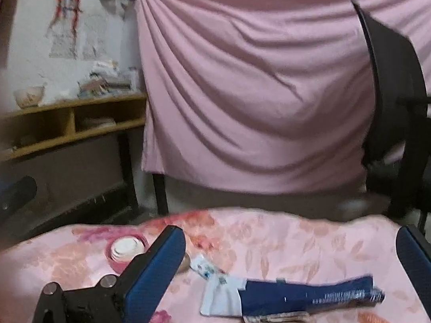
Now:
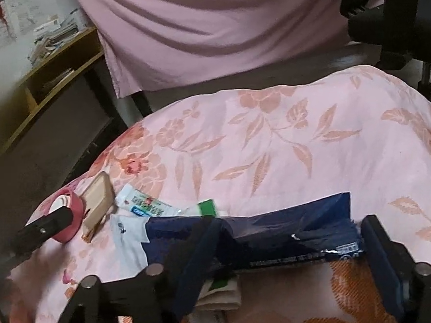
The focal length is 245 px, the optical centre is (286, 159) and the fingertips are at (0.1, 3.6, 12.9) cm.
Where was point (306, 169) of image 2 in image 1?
[343, 273]
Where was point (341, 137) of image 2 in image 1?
[365, 259]
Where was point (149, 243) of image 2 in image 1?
[244, 291]
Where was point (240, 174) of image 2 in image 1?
[298, 270]
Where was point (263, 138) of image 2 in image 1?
[315, 252]
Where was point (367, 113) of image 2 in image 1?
[381, 247]
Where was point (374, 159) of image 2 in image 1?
[383, 272]
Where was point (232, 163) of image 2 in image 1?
[293, 263]
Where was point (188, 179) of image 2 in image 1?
[256, 266]
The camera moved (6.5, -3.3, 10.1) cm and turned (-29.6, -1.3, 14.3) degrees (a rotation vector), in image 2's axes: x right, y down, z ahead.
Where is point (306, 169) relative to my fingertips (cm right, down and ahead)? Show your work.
In image 1: (343, 273)
Lens distortion: too large to triangulate
Depth by eye ≈ 15.7 cm
Right of the camera = (x - centre x) × depth / focal length = (306 - 286) × 15.7 / 245 = 1.3 cm
Down from the camera = (y - centre y) × depth / focal length = (169 - 159) × 15.7 / 245 = 0.6 cm
Offset = (right, down, depth) - fingertips = (1.3, 0.6, 15.7) - (0.1, 3.6, 12.9) = (1.2, -3.0, 2.8) cm
Between the fingers? no
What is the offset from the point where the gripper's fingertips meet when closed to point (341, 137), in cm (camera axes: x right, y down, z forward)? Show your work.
In image 1: (365, 259)
Lens distortion: too large to triangulate
Depth by eye ≈ 16.2 cm
Right of the camera = (x - centre x) × depth / focal length = (341 - 286) × 16.2 / 245 = 3.6 cm
Down from the camera = (y - centre y) × depth / focal length = (137 - 159) × 16.2 / 245 = -1.5 cm
Offset = (right, down, depth) - fingertips = (3.6, -1.5, 16.2) - (0.1, 3.6, 12.9) = (3.5, -5.1, 3.3) cm
Between the fingers? no
